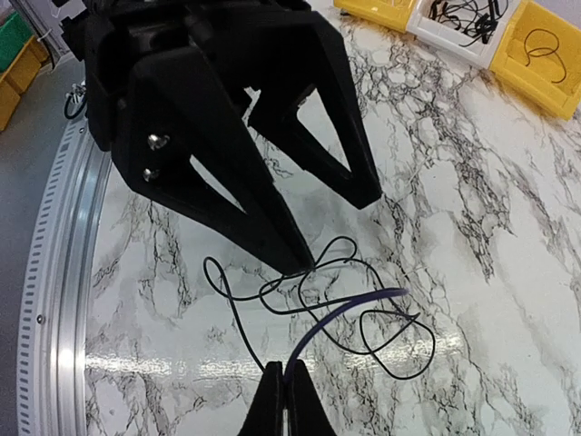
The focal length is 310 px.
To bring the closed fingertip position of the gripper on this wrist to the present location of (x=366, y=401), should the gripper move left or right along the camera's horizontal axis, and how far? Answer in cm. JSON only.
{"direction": "right", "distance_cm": 6.2}

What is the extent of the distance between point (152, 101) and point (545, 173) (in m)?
0.368

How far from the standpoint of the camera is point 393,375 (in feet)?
0.686

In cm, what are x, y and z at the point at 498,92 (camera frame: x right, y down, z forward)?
(27.4, -15.7, 31.1)

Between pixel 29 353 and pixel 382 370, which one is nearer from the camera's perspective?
pixel 382 370

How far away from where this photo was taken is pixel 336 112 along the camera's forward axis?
12.4 cm

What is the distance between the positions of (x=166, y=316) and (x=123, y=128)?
0.209 metres

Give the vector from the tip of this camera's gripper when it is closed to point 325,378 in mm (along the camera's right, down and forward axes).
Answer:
(31, 73, 123)

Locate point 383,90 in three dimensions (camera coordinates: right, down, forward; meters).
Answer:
(0.117, -0.146, 0.333)

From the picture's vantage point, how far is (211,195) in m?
0.114

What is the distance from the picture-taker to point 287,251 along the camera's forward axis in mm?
98

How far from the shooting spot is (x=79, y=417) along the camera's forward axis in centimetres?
22.1

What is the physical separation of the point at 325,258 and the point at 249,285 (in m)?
0.068

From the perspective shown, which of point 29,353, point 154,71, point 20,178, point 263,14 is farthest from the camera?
point 20,178

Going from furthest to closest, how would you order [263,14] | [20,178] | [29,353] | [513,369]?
1. [20,178]
2. [29,353]
3. [513,369]
4. [263,14]

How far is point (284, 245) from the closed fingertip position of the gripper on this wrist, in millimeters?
43

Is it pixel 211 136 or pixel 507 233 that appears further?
pixel 507 233

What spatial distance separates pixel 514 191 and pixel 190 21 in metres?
0.315

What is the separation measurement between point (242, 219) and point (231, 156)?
3.1cm

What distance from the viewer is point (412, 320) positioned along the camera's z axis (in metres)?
0.225

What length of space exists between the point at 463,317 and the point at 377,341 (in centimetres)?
7.6

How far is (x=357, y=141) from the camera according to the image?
0.123 metres

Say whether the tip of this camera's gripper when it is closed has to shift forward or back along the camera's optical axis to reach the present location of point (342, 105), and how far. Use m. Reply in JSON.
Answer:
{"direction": "forward", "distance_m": 0.026}

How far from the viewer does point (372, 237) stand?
10.25 inches

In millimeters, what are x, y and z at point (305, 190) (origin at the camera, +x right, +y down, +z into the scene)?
(21, -24, 290)

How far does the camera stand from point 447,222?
0.255 m
